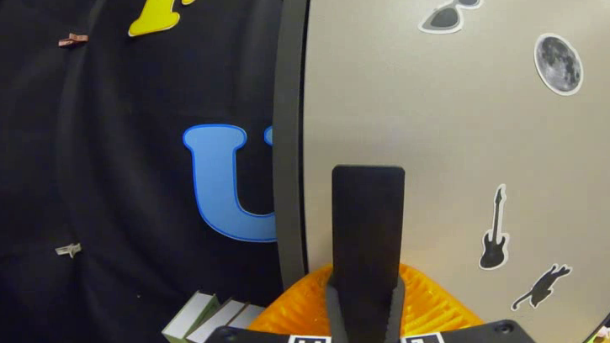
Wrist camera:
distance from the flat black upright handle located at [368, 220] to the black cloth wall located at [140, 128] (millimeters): 797
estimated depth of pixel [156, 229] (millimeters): 722
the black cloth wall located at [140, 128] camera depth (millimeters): 697
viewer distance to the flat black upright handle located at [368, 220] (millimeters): 112
